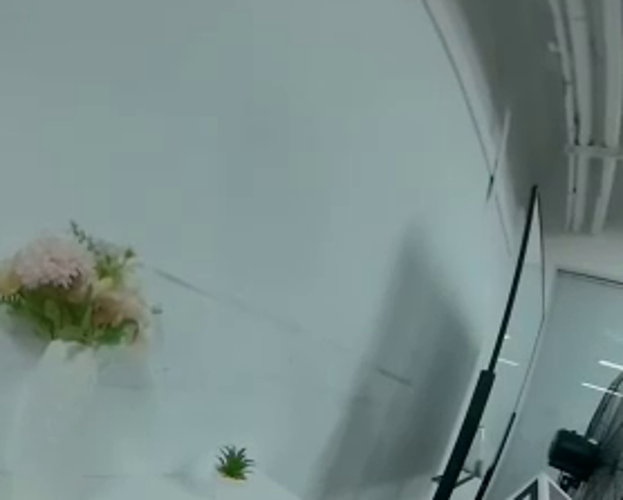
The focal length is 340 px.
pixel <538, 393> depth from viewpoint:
237 cm
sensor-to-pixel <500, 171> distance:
191 cm
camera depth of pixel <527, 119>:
251 cm
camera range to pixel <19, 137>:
32 cm
